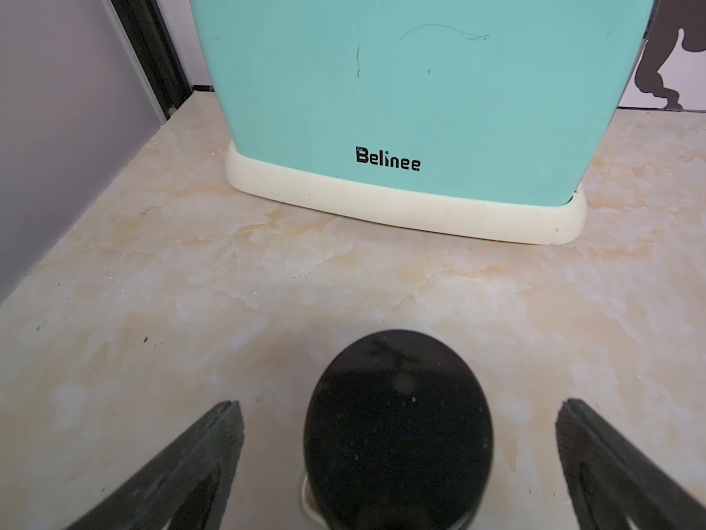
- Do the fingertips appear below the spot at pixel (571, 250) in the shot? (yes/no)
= yes
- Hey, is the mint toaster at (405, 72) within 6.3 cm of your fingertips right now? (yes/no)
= no
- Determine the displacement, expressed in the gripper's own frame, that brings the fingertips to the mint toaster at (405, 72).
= 0.5 cm to the right / 7.8 cm up / 12.8 cm forward
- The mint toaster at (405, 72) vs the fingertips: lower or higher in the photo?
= higher
